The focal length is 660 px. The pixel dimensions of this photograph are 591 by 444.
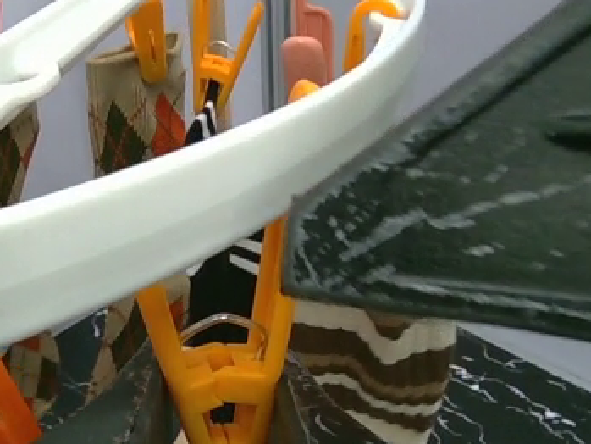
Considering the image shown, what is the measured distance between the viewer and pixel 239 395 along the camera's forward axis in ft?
0.382

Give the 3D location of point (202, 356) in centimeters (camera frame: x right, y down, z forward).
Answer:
(-1.7, 2.4, 11.7)

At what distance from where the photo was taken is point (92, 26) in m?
0.159

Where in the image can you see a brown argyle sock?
[124, 105]

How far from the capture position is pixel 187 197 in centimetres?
8.7

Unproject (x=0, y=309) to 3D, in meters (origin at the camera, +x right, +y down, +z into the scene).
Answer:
(-0.034, 0.010, 0.073)

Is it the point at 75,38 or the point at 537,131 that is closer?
the point at 537,131

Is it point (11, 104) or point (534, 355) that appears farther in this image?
point (534, 355)

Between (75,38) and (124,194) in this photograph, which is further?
(75,38)

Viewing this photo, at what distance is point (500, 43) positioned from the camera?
63.5cm

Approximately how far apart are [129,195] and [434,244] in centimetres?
3.7

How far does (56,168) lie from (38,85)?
564 millimetres

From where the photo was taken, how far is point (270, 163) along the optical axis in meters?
0.098

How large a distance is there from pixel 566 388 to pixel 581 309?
63.9cm

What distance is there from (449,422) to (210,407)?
0.547 meters

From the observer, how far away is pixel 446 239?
3.09 inches

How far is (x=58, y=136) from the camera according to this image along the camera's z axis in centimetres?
65.3

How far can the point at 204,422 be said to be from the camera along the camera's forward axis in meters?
0.115
